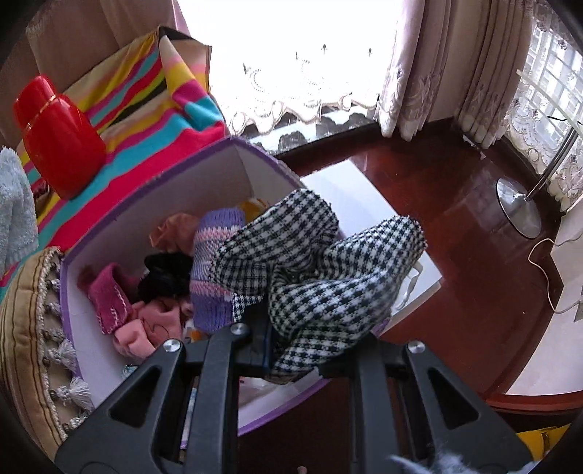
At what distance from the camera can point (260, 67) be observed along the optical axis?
67.6cm

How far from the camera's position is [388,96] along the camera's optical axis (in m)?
0.831

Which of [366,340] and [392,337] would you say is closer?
[366,340]

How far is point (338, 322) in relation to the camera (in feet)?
0.226

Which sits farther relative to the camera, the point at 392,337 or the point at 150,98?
the point at 392,337

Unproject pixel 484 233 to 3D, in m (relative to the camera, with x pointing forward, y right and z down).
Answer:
(0.842, 0.968, 0.027)

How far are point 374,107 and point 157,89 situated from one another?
1014 mm

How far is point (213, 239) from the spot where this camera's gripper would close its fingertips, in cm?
12.6

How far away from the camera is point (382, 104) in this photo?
0.909 m

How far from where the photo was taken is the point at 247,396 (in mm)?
184

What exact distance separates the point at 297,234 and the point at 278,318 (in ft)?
0.108

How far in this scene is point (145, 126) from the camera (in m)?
0.309

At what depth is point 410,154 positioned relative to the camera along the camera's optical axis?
42.85 inches

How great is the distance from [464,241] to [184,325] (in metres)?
1.114

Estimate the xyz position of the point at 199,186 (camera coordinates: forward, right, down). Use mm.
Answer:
(258, -118, -51)

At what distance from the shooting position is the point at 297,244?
0.086m

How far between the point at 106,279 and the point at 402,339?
85.8cm

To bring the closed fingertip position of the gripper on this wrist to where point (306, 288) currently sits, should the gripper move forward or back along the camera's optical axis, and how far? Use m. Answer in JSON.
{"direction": "back", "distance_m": 0.050}

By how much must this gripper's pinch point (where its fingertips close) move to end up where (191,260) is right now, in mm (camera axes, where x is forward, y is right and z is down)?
(120, -124, 2)

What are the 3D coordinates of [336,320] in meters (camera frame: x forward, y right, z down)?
(0.069, 0.014, 0.030)

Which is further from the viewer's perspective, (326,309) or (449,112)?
(449,112)

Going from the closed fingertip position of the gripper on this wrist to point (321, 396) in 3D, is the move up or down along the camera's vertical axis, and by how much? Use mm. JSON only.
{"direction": "down", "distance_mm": 549}

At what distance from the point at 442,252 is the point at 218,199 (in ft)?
3.060

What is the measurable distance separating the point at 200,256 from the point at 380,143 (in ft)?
3.870

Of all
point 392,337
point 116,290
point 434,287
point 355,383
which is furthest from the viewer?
point 392,337

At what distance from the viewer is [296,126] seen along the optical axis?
3.493 ft

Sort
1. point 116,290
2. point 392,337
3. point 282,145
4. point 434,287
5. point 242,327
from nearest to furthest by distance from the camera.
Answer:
point 242,327, point 116,290, point 434,287, point 392,337, point 282,145
